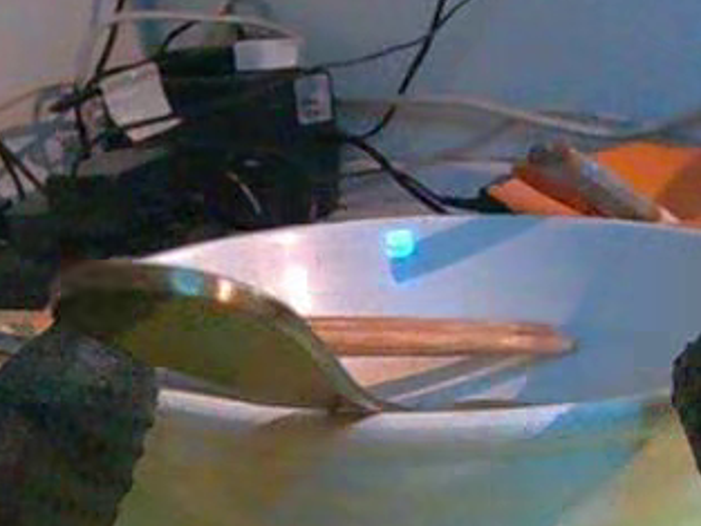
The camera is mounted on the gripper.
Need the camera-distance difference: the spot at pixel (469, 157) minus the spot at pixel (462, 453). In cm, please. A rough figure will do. 52
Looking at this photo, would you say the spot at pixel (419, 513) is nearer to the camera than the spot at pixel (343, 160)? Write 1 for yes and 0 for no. 1
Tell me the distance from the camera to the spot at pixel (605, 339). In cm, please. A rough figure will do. 23
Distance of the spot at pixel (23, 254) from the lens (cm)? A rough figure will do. 48
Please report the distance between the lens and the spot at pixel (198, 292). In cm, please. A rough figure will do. 10
